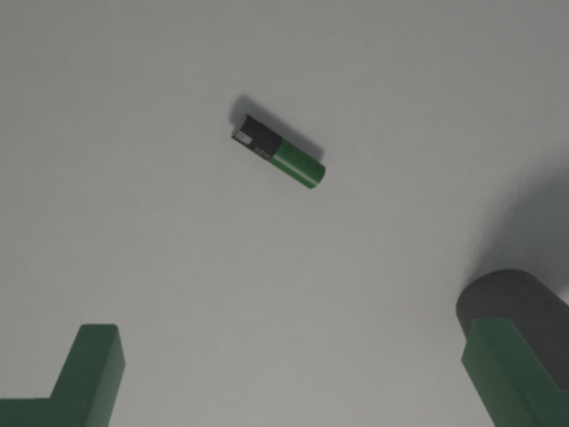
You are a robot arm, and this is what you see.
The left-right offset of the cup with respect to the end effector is 13.6 centimeters to the right.
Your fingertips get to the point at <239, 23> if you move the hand 1.6 centimeters to the left, 6.8 centimeters up and 12.0 centimeters forward.
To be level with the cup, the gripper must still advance 8.2 centimeters.
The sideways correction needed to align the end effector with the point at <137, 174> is 7.1 centimeters to the left.
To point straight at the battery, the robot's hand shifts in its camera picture up.
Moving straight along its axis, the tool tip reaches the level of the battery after 10.6 centimeters.
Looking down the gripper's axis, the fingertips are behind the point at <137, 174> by 12.0 centimeters.
